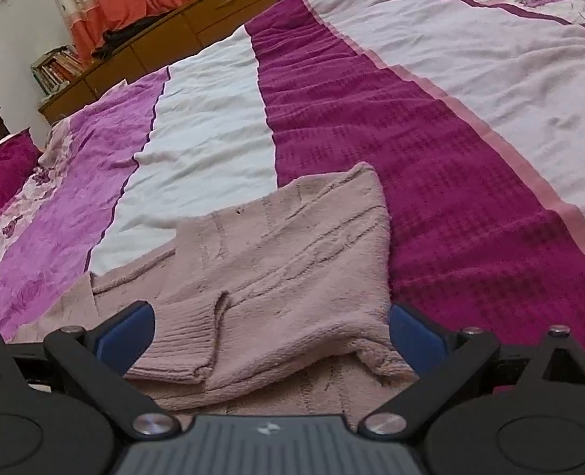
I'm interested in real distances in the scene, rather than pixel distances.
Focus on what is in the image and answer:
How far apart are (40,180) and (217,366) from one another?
1.32 meters

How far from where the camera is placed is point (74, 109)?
222.3cm

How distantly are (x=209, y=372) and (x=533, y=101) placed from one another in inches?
12.76

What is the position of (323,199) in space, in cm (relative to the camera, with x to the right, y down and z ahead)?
(2.3, -2.9, 29.8)

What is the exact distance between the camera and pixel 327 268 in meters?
0.24

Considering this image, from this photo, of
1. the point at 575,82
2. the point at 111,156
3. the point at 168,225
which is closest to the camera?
the point at 575,82

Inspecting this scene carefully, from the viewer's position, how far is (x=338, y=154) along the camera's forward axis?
0.37 metres

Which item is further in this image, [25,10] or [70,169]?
[25,10]

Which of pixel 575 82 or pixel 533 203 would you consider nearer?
pixel 533 203

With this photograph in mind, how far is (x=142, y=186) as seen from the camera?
601 millimetres

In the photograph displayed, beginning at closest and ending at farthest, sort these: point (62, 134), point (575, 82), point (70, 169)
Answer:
point (575, 82) < point (70, 169) < point (62, 134)

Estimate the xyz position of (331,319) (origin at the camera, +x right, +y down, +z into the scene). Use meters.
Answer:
(0.021, 0.043, 0.205)

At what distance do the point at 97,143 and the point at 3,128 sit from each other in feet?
4.58

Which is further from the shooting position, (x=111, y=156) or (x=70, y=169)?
(x=70, y=169)

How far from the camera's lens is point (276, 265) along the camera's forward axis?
0.910ft

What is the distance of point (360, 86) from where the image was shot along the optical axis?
1.549 feet

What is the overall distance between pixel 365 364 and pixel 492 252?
0.310 feet

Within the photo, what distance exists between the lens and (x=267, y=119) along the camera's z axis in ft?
1.71

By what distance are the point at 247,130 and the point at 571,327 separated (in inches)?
18.75

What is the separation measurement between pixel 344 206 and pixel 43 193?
3.785 feet

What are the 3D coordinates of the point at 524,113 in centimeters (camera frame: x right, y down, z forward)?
(19.2, -9.7, 27.0)

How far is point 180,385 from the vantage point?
0.726 feet

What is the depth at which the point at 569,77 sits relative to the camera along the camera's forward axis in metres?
0.27
